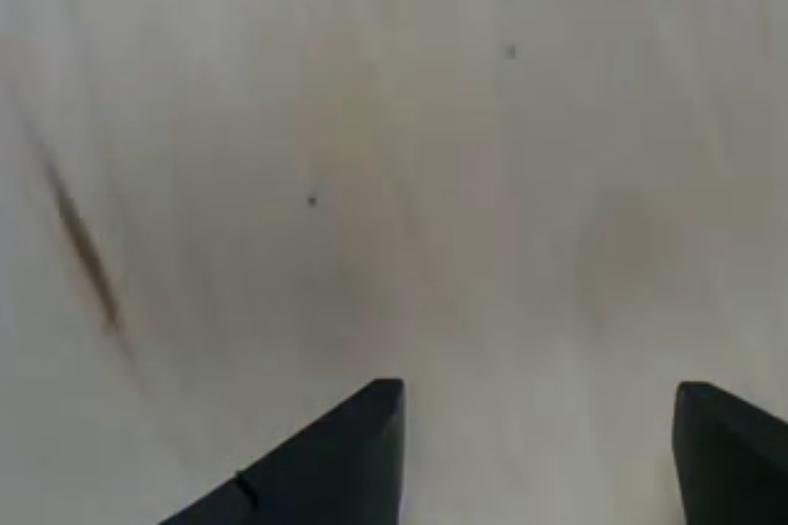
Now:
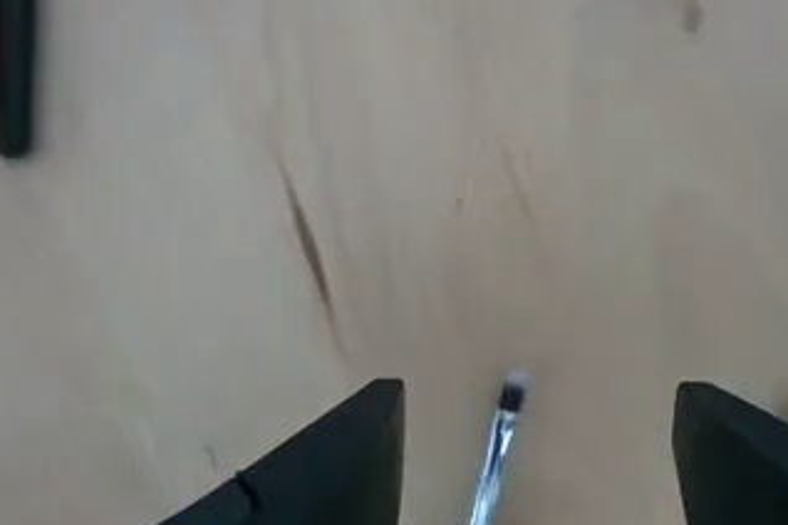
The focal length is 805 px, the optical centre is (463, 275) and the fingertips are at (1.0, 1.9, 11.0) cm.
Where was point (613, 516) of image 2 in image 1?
out of view
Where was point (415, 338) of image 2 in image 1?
[244, 356]
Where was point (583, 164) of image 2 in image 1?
[493, 149]
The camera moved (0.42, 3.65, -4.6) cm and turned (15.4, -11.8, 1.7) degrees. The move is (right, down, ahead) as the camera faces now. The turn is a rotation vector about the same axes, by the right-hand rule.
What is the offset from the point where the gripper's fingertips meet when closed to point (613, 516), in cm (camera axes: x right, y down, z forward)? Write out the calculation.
In image 1: out of view, so can't triangulate
Depth by eye: about 16.4 cm
Right of the camera = (x - centre x) * depth / focal length = (613 - 463) * 16.4 / 805 = 3.1 cm
Down from the camera = (y - centre y) * depth / focal length = (516 - 275) * 16.4 / 805 = 4.9 cm
Offset = (right, down, depth) - fingertips = (3.1, 4.9, 16.4) - (1.0, 1.9, 11.0) = (2.1, 3.0, 5.4) cm
Between the fingers? no
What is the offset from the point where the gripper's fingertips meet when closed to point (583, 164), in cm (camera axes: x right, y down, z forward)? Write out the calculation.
In image 1: (493, 149)
Lens distortion: small
Without the rotation = (493, 149) rotated by (-15.4, 11.8, -1.7) degrees = (662, 364)
Shift in y = 364 - 164 = 200 px
Pixels from centre = 364 - 275 = 89 px
Depth = (focal length * move down - pixels from centre * move ahead) / shift = (805 * 3.65 - 89 * (-4.6)) / 200 = (2938.25 - (-409.4)) / 200 = 3347.65 / 200 = 16.7 cm
Right of the camera = (x - centre x) * depth / focal length = (583 - 463) * 16.7 / 805 = 2.5 cm
Down from the camera = (y - centre y) * depth / focal length = (164 - 275) * 16.7 / 805 = -2.3 cm
Offset = (right, down, depth) - fingertips = (2.5, -2.3, 16.7) - (1.0, 1.9, 11.0) = (1.5, -4.2, 5.7) cm
Between the fingers? no
